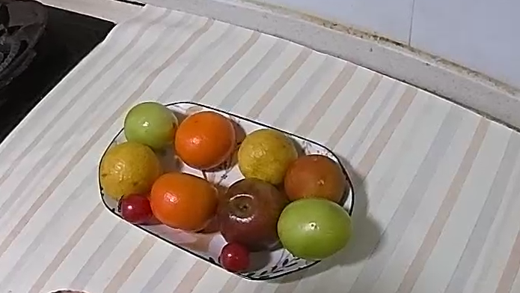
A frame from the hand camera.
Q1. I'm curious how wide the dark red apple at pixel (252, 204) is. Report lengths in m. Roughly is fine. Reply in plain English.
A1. The dark red apple at pixel (252, 204) has a width of 0.05 m.

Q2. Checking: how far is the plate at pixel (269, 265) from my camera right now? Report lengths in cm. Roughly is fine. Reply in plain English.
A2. Relative to the camera, the plate at pixel (269, 265) sits at a depth of 42 cm.

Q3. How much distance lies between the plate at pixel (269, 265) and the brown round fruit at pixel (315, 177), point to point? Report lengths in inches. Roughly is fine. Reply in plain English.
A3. Straight-line distance, the plate at pixel (269, 265) to the brown round fruit at pixel (315, 177): 3 in.

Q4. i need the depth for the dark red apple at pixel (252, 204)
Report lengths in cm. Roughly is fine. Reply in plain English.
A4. The dark red apple at pixel (252, 204) has a depth from the camera of 39 cm.

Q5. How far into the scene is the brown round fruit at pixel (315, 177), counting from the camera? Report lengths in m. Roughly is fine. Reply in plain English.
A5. From the viewpoint of this photo, the brown round fruit at pixel (315, 177) is 0.40 m away.

